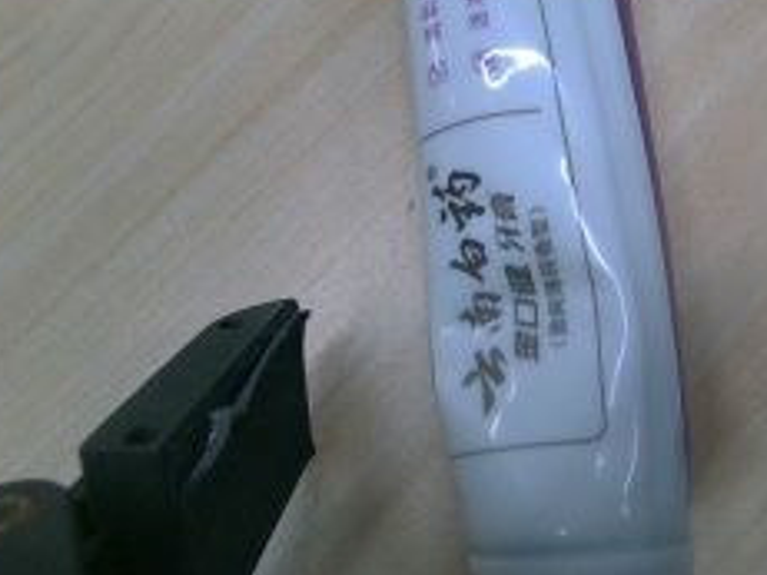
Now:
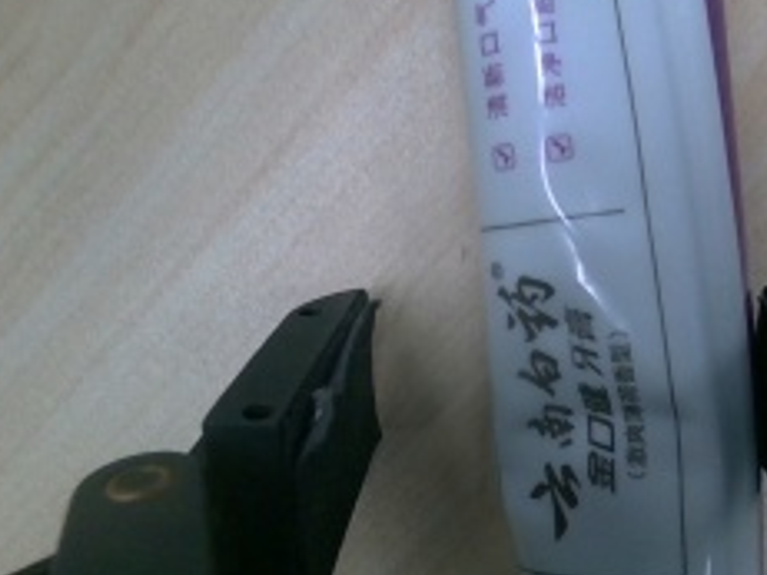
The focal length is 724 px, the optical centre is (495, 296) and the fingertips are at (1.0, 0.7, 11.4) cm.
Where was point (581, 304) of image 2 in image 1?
[503, 188]
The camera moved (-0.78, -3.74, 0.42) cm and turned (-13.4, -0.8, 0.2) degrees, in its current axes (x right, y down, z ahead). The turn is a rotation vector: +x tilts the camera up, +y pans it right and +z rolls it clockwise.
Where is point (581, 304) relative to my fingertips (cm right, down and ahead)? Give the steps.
In image 1: (503, 188)
Lens distortion: small
Without the rotation = (503, 188) rotated by (13.4, 0.8, -0.2) degrees = (513, 5)
Shift in y = 5 - 304 = -299 px
Pixels from centre = 5 - 296 = -291 px
Depth = (focal length × move down - pixels from centre × move ahead) / shift = (724 × (-3.74) - (-291) × 0.42) / (-299) = (-2707.76 - (-122.22)) / (-299) = -2585.54 / (-299) = 8.6 cm
Right of the camera = (x - centre x) × depth / focal length = (581 - 495) × 8.6 / 724 = 1.0 cm
Down from the camera = (y - centre y) × depth / focal length = (304 - 296) × 8.6 / 724 = 0.1 cm
From the fingertips = (right, down, depth) - fingertips = (1.0, 0.1, 8.6) - (1.0, 0.7, 11.4) = (0.0, -0.6, -2.8) cm
Between the fingers? maybe
